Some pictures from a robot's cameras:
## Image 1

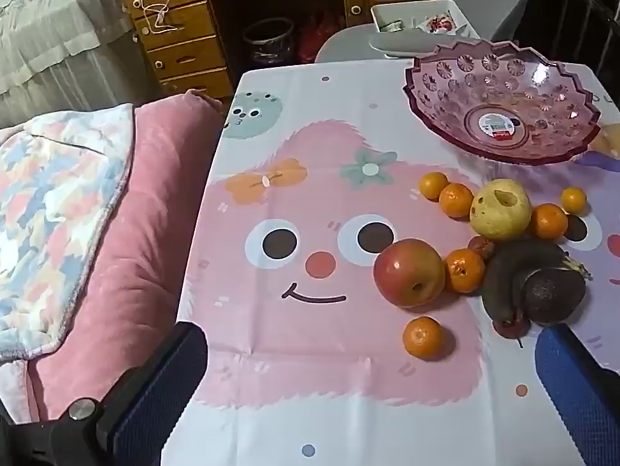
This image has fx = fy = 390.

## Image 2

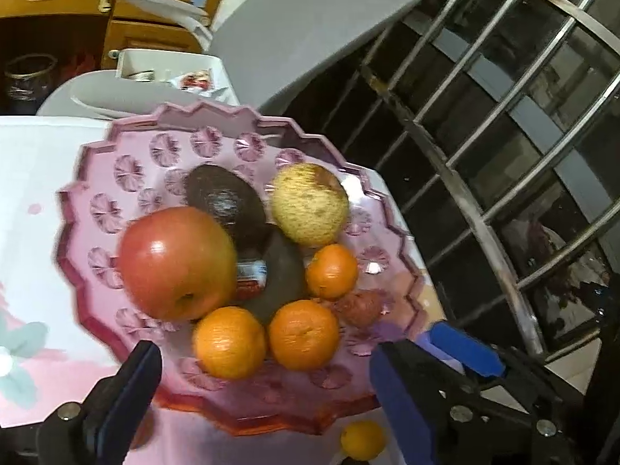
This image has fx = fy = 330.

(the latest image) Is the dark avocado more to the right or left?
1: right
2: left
2
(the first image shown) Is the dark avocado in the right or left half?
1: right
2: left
1
